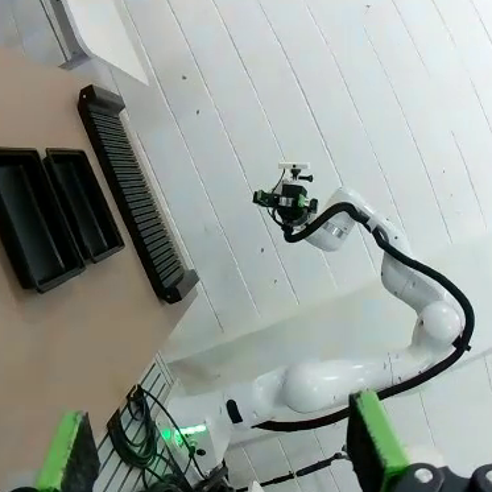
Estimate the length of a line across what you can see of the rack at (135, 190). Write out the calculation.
Actual span ≈ 48.0 cm
Edges: (91, 85), (181, 298)
Span in the image = √((181 − 91)² + (298 − 85)²) = 231 px
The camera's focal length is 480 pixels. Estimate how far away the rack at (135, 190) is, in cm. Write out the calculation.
Distance = focal length × actual span ÷ span in the image = 480 × 48.0 ÷ 231 = 99.7 cm
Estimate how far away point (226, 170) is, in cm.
214.5
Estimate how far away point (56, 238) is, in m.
0.644
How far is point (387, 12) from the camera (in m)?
1.941
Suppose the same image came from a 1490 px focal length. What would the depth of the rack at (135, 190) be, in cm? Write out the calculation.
Distance = focal length × actual span ÷ span in the image = 1490 × 48.0 ÷ 231 = 309.6 cm
